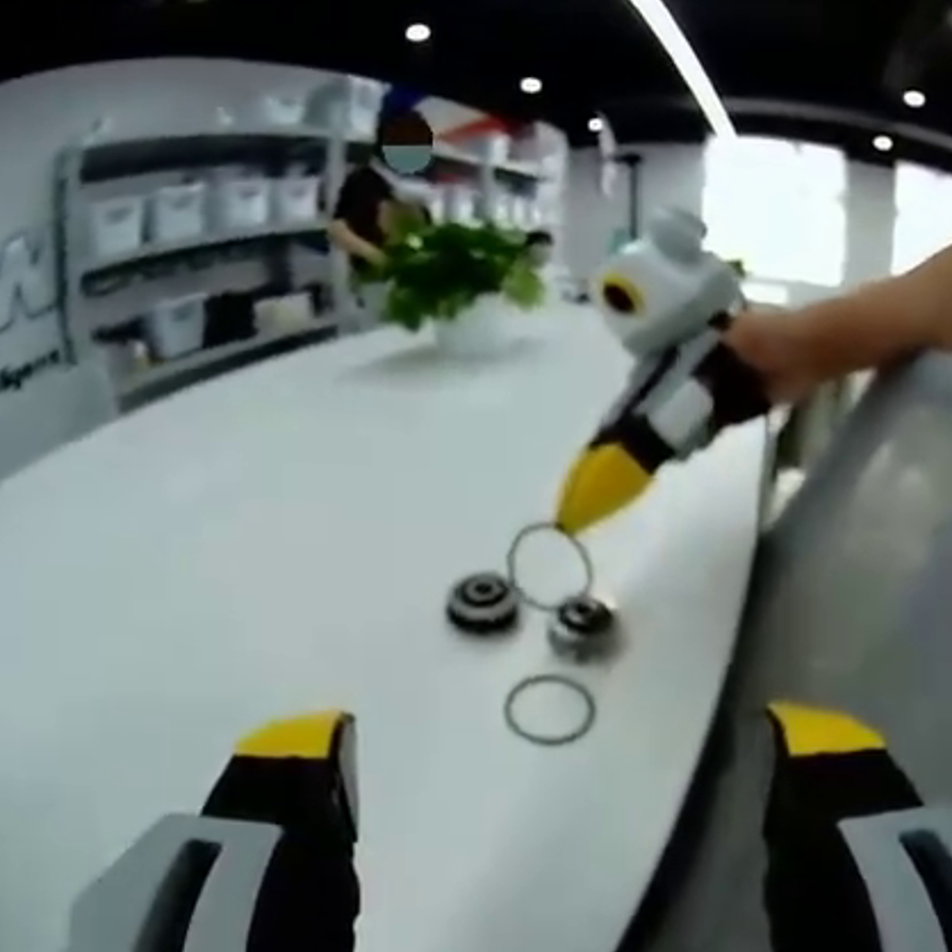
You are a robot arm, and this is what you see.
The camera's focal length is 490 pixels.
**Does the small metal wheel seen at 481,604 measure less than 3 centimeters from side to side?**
Nope

